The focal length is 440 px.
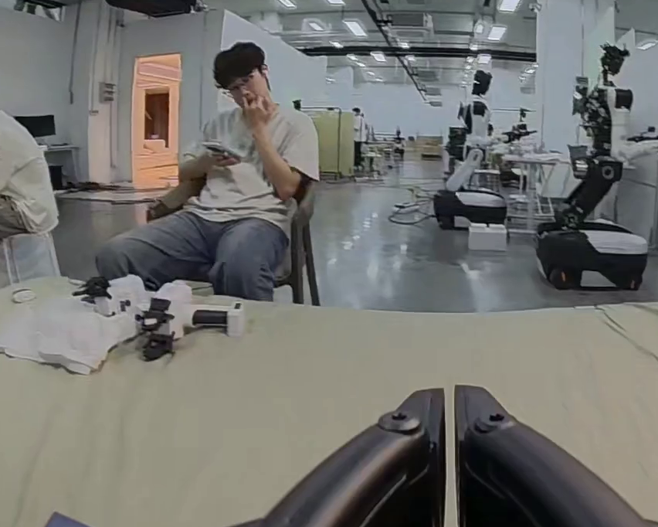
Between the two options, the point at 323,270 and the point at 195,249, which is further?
the point at 323,270

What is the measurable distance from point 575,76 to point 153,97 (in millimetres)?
6994

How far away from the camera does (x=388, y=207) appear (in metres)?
5.294

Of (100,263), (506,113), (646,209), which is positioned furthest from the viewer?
(506,113)

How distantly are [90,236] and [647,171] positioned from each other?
17.511 ft

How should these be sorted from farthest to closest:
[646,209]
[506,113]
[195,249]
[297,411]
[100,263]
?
[506,113]
[646,209]
[195,249]
[100,263]
[297,411]

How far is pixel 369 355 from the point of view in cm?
82.9

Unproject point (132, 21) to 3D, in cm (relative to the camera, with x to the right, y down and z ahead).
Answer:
(-387.9, -410.4, 687.2)

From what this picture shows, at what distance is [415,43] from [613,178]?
20.458 ft

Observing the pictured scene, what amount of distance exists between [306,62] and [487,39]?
131.98 inches

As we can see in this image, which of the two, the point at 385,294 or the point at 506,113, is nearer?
the point at 385,294

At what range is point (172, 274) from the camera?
142.4cm

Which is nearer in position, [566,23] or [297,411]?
[297,411]

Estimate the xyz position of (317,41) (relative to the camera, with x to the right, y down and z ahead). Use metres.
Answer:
(-0.405, -4.111, 7.630)

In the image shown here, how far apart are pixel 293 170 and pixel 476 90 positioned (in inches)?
116.15

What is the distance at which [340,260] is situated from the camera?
337.5 centimetres

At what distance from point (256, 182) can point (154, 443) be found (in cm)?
117.3

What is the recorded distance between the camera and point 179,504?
0.472 m

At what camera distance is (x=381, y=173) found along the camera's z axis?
7.413 m

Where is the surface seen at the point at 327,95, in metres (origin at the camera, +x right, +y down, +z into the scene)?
(-0.117, -3.018, 7.657)

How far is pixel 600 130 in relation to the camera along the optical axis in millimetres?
2161

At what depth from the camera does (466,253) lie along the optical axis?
10.789 feet

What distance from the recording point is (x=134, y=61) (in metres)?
7.045
